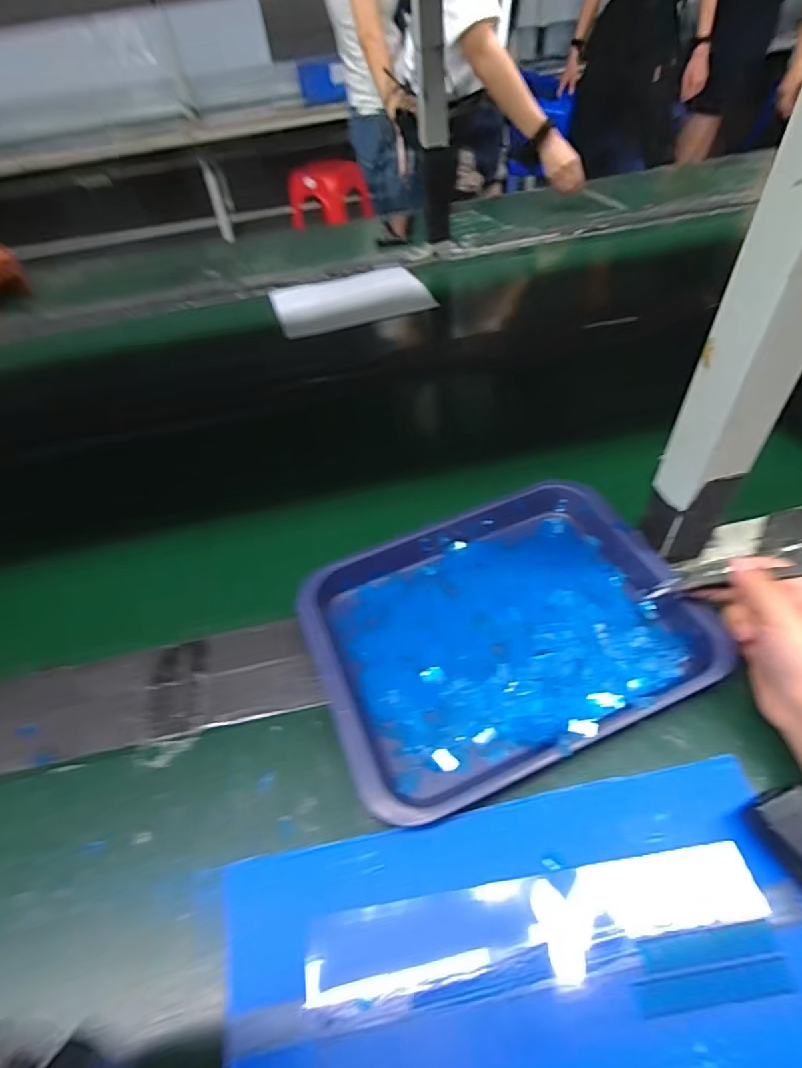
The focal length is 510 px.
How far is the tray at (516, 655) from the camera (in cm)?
41.4
